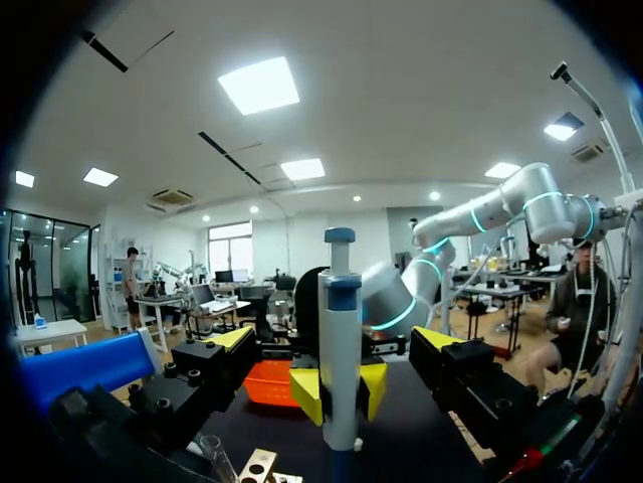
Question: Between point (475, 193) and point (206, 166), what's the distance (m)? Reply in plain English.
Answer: The real-world distance between point (475, 193) and point (206, 166) is approximately 5.62m.

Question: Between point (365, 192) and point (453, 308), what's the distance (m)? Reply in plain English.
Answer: The real-world distance between point (365, 192) and point (453, 308) is approximately 3.14m.

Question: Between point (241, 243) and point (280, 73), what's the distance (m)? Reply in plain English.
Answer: The real-world distance between point (241, 243) and point (280, 73) is approximately 4.88m.

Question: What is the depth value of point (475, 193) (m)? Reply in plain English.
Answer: The distance between the camera and point (475, 193) comes out to 4.25m.

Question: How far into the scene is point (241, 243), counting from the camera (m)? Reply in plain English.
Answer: The estimated depth of point (241, 243) from the camera is 5.47m.

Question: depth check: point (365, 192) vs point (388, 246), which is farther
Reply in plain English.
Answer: For point (365, 192) versus point (388, 246), the deeper object is point (388, 246).

